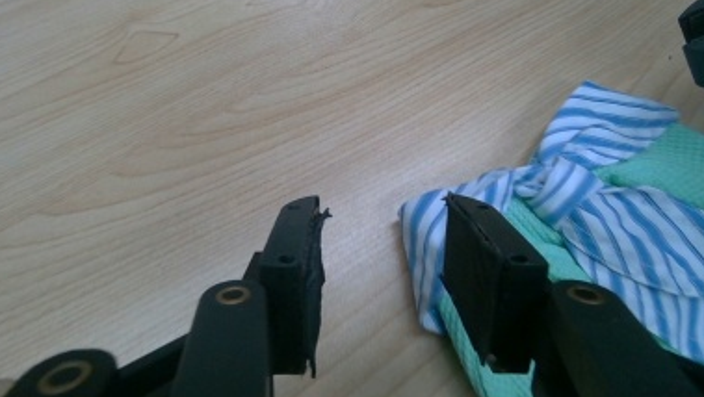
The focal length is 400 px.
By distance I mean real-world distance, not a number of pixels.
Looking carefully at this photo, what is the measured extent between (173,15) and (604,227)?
0.686 ft

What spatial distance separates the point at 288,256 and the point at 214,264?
8.5 cm

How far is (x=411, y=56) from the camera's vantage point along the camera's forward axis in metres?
0.199

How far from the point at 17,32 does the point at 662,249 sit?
28.3cm

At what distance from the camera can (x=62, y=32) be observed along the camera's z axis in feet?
0.596

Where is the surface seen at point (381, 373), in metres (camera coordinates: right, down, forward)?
(0.011, 0.063, 0.143)

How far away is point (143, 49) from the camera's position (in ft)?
0.601

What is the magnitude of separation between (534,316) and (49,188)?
6.86 inches

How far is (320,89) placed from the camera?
0.186m

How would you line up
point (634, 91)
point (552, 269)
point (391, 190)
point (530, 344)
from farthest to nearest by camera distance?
point (634, 91) > point (391, 190) > point (552, 269) > point (530, 344)

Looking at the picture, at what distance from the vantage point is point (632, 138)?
0.177 meters

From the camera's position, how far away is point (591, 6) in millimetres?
226

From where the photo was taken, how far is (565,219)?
15.7 cm

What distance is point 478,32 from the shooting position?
20.9cm

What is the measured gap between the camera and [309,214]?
0.312ft

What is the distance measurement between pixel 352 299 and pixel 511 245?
3.46 inches

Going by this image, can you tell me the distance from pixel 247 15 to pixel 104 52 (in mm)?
68

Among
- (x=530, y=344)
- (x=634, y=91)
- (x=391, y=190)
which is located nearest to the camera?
(x=530, y=344)

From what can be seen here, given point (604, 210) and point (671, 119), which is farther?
point (671, 119)

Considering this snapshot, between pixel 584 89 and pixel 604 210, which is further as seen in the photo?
pixel 584 89

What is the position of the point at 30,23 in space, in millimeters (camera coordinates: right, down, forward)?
(-147, -80, 181)

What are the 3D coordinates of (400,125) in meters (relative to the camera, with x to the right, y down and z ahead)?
(0.022, -0.033, 0.183)
